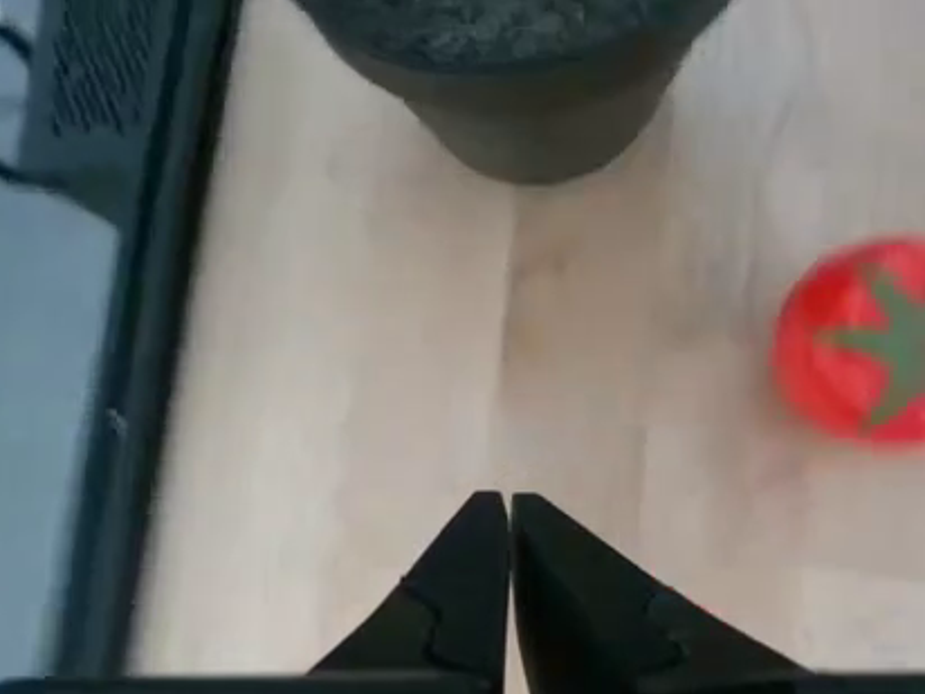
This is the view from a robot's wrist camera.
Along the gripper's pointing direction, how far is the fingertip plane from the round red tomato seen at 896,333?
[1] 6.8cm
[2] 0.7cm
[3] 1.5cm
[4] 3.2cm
1
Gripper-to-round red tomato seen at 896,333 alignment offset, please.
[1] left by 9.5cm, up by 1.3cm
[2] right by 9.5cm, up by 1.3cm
2
